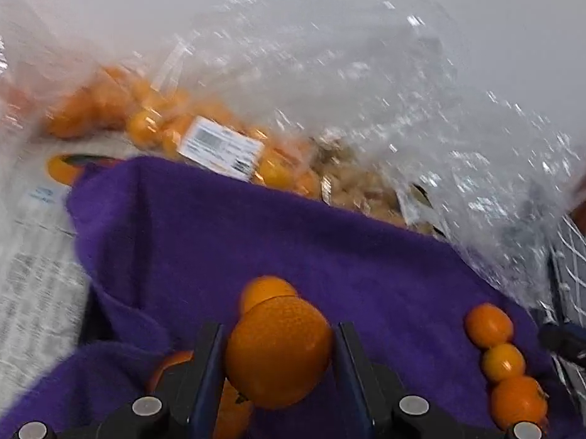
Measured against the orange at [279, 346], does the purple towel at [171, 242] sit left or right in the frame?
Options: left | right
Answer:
left
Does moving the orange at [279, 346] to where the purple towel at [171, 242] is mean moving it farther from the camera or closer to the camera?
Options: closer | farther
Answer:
farther
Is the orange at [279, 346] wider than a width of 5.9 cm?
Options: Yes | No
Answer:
No
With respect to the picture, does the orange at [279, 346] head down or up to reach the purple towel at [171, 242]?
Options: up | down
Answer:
up
